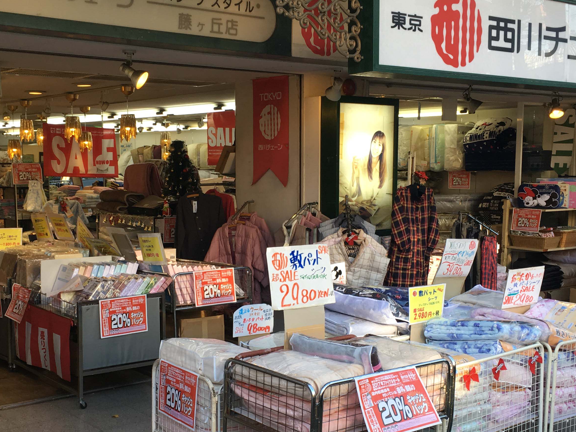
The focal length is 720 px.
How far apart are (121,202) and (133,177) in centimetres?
57

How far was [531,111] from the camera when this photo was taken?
37.8 ft

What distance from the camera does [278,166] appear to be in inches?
325

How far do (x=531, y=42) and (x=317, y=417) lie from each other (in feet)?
9.13

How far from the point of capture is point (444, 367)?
3663 millimetres

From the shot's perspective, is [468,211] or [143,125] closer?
[468,211]

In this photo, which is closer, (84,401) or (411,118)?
(84,401)

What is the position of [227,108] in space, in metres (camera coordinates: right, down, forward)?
(-1.16, -2.02, 13.90)

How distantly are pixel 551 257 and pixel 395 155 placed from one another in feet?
10.3

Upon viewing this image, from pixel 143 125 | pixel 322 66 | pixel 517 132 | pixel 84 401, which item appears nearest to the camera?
pixel 84 401

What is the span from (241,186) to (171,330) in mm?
2807

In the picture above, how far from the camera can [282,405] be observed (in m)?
3.31

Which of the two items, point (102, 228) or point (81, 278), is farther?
point (102, 228)

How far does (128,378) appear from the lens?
6.56 meters

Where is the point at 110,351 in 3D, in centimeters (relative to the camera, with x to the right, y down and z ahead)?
(-147, 112, 588)

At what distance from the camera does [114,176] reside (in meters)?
12.8

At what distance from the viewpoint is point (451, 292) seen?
5828 mm

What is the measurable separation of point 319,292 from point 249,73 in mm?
4445

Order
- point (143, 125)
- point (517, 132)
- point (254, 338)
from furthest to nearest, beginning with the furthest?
1. point (143, 125)
2. point (517, 132)
3. point (254, 338)

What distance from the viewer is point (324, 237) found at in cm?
738

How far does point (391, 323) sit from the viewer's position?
15.7 ft

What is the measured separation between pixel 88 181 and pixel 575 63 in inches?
651

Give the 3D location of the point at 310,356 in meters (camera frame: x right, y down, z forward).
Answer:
(0.11, 0.70, 3.58)
